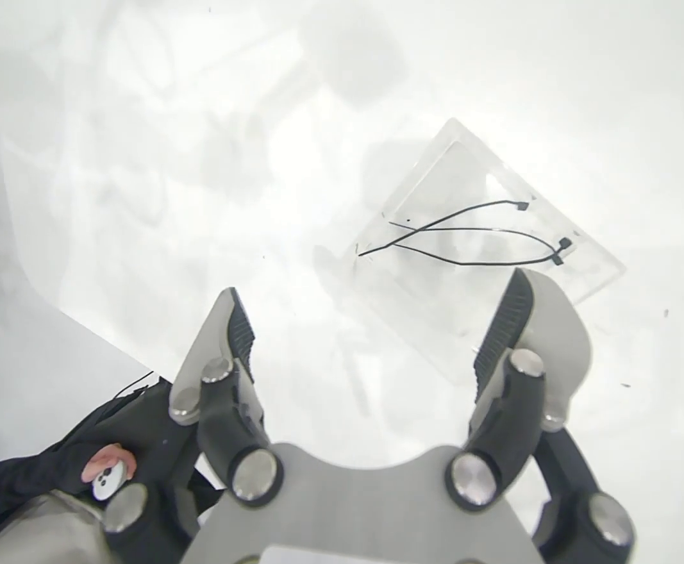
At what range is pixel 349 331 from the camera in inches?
8.41

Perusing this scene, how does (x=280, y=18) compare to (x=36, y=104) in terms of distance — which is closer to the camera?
(x=280, y=18)

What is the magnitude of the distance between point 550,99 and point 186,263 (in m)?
0.27

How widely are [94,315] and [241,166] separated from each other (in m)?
0.25

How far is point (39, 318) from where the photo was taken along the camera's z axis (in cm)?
181.3

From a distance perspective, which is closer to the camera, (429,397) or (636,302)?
(636,302)

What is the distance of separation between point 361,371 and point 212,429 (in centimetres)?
15.8

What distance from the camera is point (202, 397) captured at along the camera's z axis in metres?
0.08

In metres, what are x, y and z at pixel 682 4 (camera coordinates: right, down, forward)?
(0.139, -0.114, 0.099)

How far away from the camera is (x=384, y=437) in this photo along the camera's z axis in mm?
234

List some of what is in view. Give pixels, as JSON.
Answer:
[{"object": "clear tray", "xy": [411, 313]}]

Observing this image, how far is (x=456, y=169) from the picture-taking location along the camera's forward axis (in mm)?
151

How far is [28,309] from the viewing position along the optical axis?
181.3 cm

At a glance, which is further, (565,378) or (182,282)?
(182,282)

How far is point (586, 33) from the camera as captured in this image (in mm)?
114

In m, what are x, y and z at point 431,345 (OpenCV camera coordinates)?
(0.062, 0.043, 0.191)

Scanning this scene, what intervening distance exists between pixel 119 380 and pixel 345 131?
2.05 m

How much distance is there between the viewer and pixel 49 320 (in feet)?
5.86
